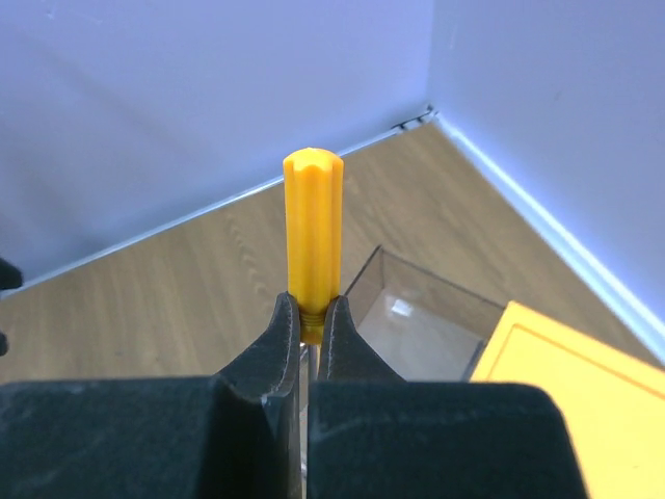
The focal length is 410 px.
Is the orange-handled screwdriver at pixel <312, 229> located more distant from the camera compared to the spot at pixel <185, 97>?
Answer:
nope
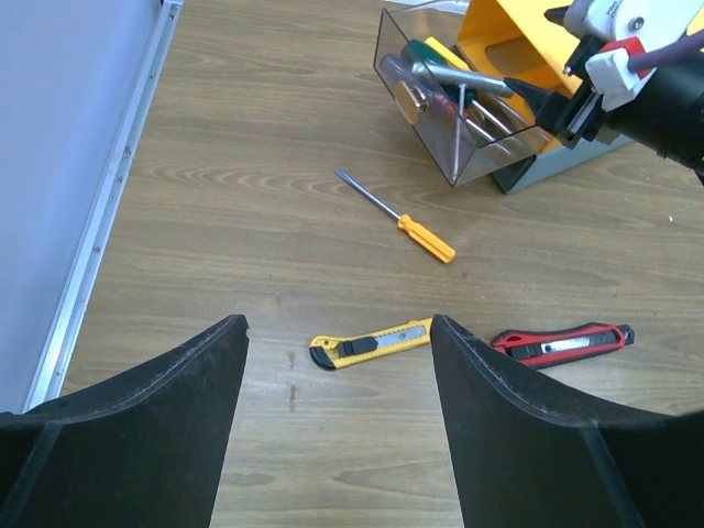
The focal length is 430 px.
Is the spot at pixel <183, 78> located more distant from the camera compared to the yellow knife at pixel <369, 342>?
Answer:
yep
